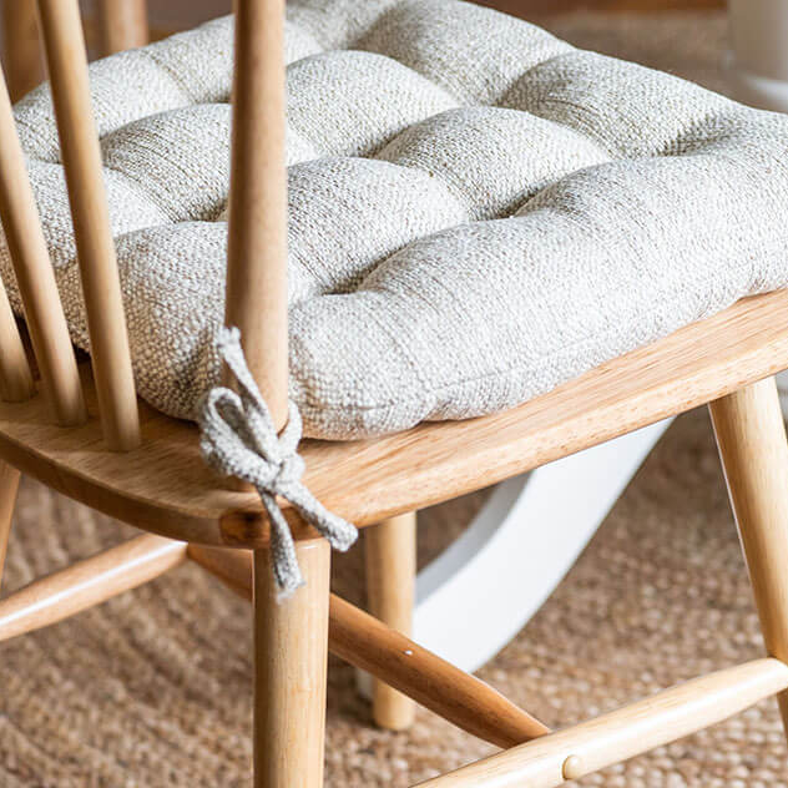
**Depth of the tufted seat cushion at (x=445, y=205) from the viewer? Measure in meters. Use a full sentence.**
The tufted seat cushion at (x=445, y=205) lies at roughly 1.50 meters from the camera.

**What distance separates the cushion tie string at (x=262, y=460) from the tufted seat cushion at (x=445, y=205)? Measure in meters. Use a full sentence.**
The cushion tie string at (x=262, y=460) and the tufted seat cushion at (x=445, y=205) are 0.22 meters apart.

